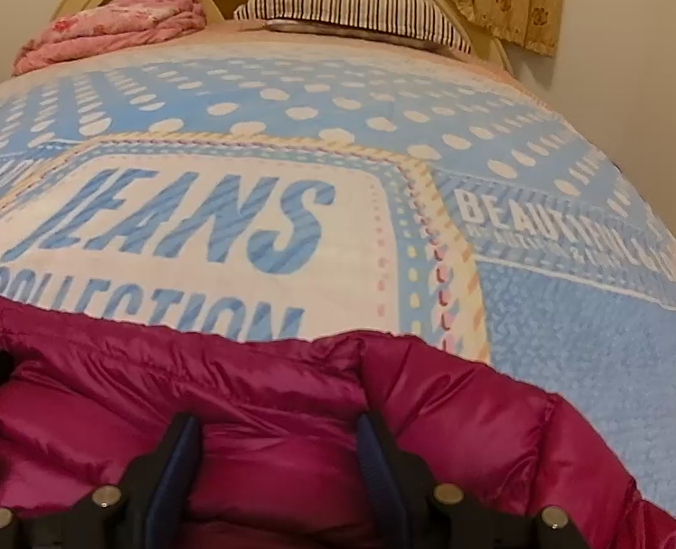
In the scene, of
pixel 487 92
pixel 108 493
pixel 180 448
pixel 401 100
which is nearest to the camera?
pixel 108 493

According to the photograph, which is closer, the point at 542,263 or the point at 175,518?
the point at 175,518

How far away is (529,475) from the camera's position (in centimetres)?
9.4

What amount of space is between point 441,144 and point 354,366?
0.268m

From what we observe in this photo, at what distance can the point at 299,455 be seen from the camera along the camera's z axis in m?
0.096

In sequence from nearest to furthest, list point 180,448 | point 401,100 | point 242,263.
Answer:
1. point 180,448
2. point 242,263
3. point 401,100

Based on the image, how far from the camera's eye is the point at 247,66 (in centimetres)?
48.4

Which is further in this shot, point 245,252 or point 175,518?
point 245,252

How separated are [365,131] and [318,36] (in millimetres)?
741

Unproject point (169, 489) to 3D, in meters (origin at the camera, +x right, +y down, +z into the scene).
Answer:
(-0.036, 0.046, 0.066)

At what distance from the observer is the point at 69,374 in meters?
0.097

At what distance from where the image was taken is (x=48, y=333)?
10.3 centimetres

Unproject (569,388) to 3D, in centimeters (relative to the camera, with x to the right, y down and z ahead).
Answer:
(10.6, 4.5, 14.2)

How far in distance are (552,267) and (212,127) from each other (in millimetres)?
272

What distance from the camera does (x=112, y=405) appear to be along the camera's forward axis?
0.312ft

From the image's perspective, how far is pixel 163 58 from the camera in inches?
22.44

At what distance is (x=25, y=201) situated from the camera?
19.2 centimetres

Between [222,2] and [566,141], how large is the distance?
4.060ft

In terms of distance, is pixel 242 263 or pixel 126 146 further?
pixel 126 146

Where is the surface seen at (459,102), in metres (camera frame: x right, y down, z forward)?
(0.172, -0.235, 0.461)

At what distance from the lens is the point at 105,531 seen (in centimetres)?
4.7

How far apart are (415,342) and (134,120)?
0.327 metres

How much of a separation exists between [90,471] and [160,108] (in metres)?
0.353
